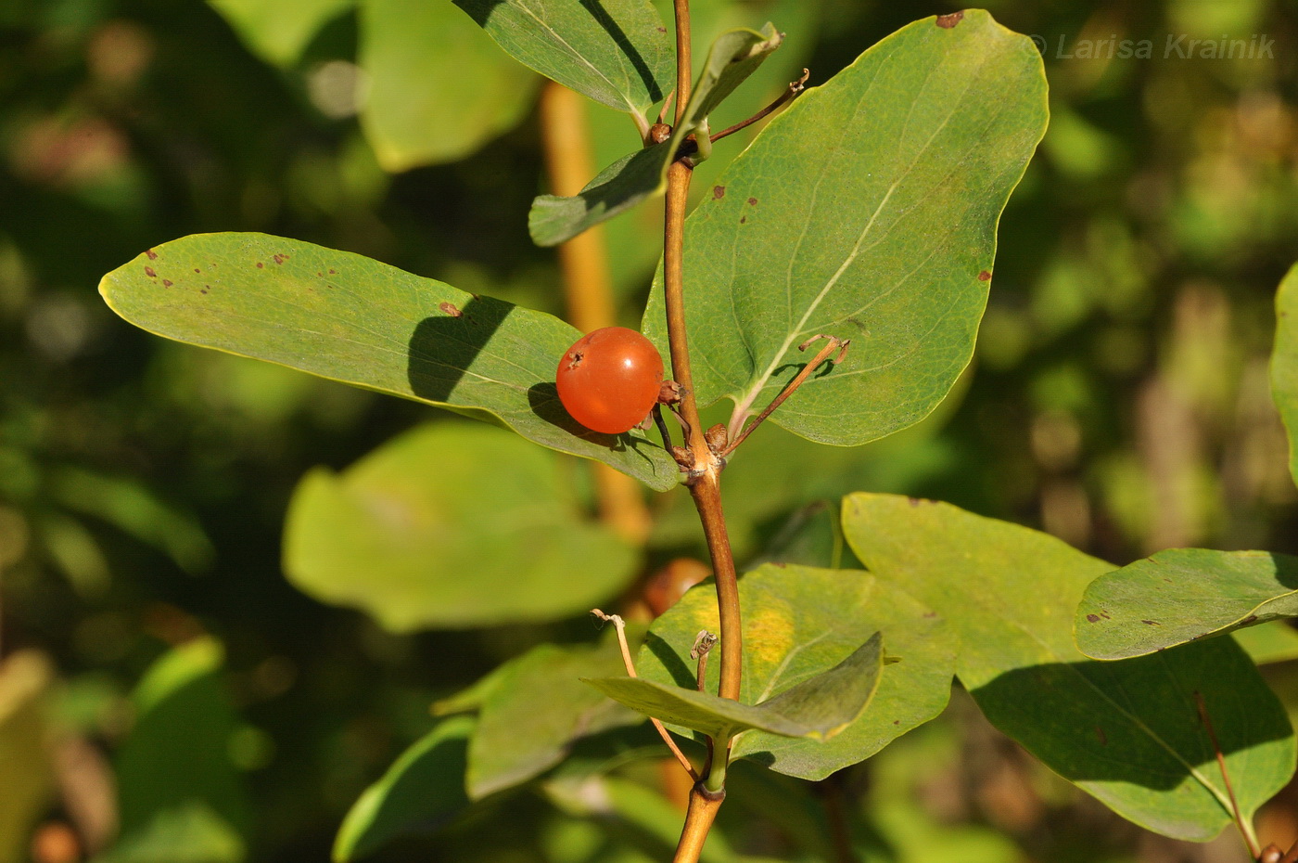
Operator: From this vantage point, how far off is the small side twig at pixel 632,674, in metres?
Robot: 0.118 metres
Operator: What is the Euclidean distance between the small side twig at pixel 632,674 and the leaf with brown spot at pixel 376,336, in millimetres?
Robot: 30 millimetres
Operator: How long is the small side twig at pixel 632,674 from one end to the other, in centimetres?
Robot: 1.4 centimetres
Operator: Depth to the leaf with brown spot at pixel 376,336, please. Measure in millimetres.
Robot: 115 millimetres
